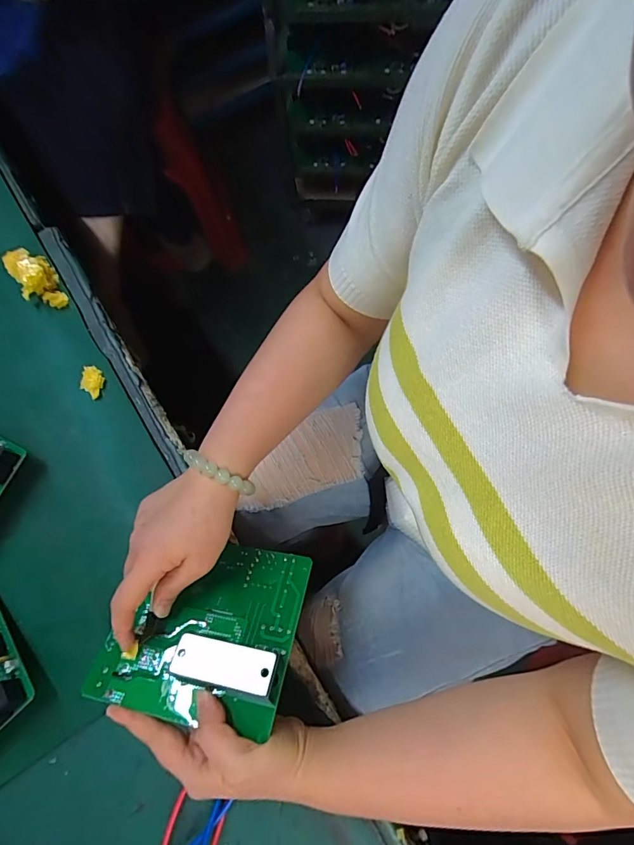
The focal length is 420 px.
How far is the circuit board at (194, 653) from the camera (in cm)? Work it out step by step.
Edges: (231, 543), (184, 729)
Physical span ≈ 16.0 cm
Span in the image = √((231 − 184)² + (729 − 543)²) = 192 px
Distance from the camera = focal length × physical span / span in the image = 420 × 16.0 / 192 = 35.0 cm
